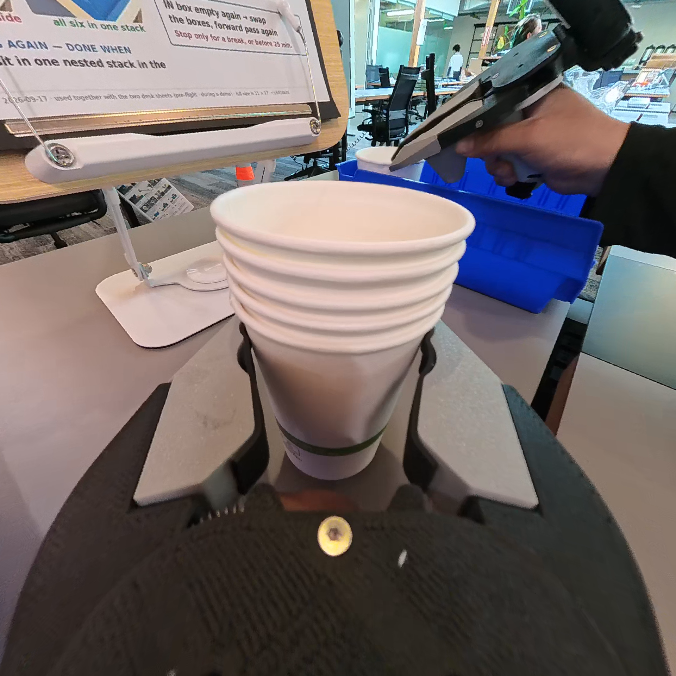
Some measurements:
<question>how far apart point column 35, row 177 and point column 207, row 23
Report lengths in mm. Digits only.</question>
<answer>162</answer>
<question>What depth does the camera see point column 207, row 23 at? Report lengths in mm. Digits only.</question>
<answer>205</answer>
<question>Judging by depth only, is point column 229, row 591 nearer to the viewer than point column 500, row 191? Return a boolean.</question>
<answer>True</answer>
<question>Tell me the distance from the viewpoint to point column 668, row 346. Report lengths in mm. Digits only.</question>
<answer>270</answer>
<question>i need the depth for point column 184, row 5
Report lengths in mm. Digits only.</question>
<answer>195</answer>
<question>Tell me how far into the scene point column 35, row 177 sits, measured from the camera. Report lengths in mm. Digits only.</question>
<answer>167</answer>
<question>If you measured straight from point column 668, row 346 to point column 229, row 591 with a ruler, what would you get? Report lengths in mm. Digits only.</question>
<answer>403</answer>
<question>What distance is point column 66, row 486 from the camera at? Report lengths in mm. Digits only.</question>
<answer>173</answer>
